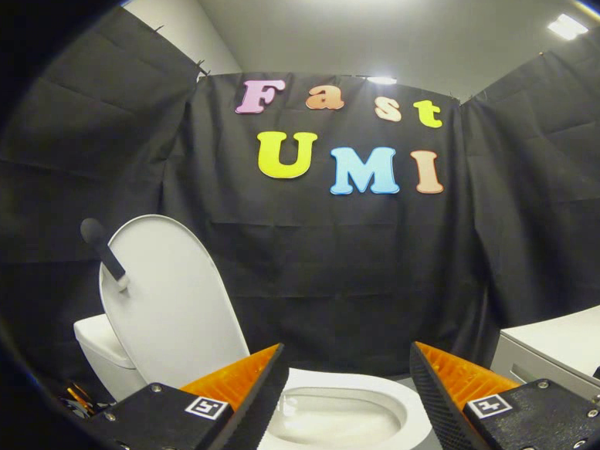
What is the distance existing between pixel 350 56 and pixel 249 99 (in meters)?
1.749

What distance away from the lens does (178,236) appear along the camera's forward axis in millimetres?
464

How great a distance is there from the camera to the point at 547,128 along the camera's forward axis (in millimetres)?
664

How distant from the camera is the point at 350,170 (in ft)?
4.136

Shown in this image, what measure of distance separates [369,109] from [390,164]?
0.439 meters

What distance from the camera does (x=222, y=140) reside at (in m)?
1.232

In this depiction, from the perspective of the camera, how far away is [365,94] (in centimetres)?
135.1

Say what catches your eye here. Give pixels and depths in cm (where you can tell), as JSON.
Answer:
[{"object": "tank", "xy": [100, 355]}, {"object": "toilet lid", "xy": [166, 301]}, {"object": "black cloth wall", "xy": [347, 278], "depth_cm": 115.7}, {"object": "pale cabinet", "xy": [587, 347]}, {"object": "dark handle", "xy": [104, 251]}]

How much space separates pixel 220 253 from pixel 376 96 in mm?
1367

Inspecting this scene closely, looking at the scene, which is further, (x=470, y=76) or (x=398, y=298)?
(x=470, y=76)

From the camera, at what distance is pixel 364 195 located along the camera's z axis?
1234 mm

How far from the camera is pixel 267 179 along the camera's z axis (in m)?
1.234

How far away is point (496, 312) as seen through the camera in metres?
0.839

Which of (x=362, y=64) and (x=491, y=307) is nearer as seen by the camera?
(x=491, y=307)

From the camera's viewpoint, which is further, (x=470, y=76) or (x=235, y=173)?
(x=470, y=76)

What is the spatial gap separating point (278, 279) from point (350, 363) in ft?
2.033

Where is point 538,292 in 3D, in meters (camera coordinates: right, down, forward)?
(0.970, 0.316, 0.662)

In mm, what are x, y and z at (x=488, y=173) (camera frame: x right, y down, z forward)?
(968, -342, 1042)
